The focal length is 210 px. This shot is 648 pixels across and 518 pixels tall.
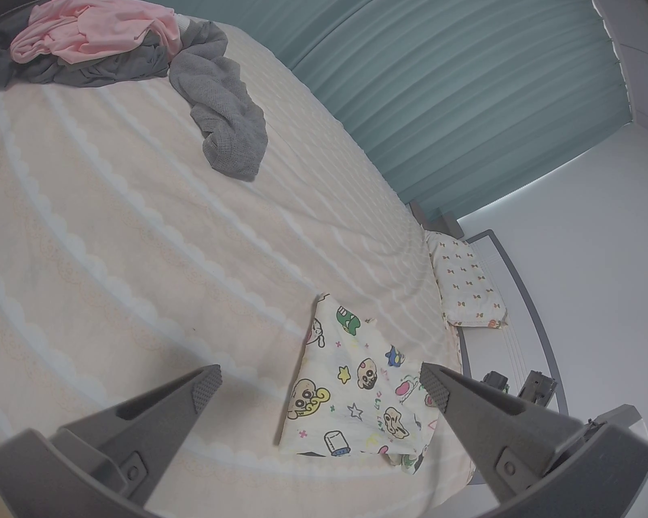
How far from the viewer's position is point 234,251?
23.8 centimetres

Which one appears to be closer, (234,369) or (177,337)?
(177,337)

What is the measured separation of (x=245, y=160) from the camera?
0.27 metres

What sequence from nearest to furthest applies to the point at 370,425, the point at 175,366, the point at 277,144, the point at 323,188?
the point at 175,366
the point at 370,425
the point at 277,144
the point at 323,188

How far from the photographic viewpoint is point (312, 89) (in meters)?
1.12

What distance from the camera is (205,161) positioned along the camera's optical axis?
0.26 meters

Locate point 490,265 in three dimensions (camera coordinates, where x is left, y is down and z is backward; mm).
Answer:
(-1094, 37, -1155)

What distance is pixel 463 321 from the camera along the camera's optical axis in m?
0.89

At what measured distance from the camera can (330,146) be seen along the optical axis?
27.47 inches

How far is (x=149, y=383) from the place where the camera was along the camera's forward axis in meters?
0.12

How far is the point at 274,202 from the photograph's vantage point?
325 mm

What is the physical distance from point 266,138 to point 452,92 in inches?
55.45

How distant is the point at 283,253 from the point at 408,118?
1.41 meters

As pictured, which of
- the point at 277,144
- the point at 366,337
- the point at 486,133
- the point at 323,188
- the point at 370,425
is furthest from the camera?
the point at 486,133

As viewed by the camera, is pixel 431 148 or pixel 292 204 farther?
pixel 431 148

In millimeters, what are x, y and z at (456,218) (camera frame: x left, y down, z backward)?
(-1146, -356, -1628)

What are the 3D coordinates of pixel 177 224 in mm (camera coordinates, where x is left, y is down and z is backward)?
(156, -38, -194)

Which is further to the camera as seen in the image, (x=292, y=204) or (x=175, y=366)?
(x=292, y=204)

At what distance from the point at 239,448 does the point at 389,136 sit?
1.61 meters

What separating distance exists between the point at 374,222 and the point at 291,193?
0.35 m

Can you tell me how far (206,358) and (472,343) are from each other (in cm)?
126.3

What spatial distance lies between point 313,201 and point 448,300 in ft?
2.83

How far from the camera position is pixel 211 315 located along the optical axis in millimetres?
184
